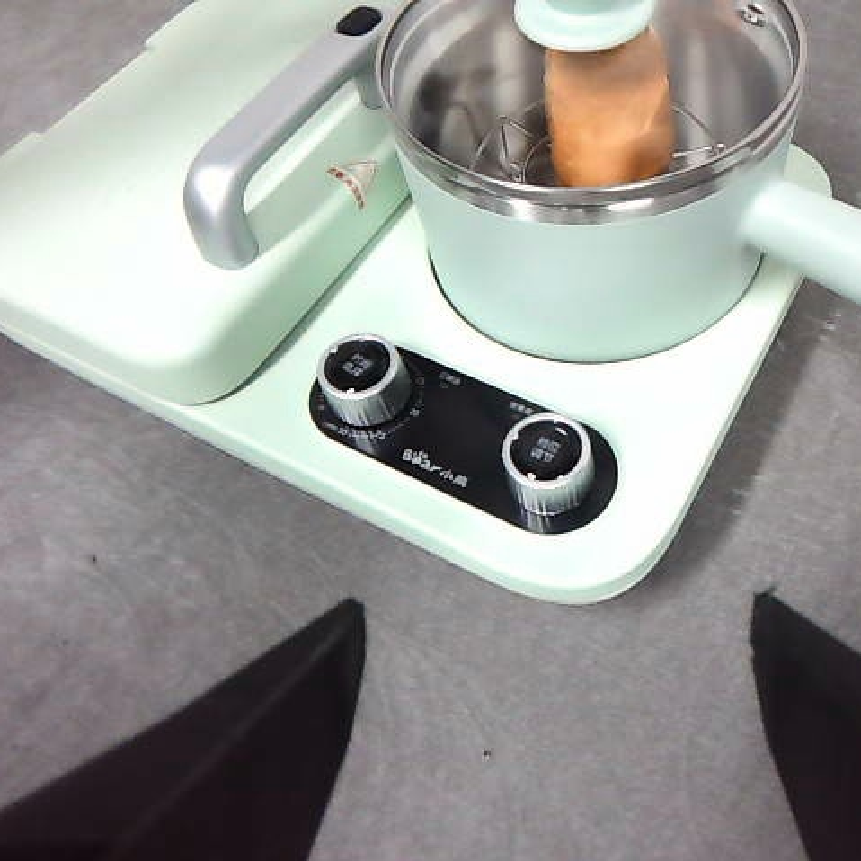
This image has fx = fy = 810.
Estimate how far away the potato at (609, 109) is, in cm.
30.5
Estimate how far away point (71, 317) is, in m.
0.33
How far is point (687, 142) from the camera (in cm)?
35.8
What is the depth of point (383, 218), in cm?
38.1
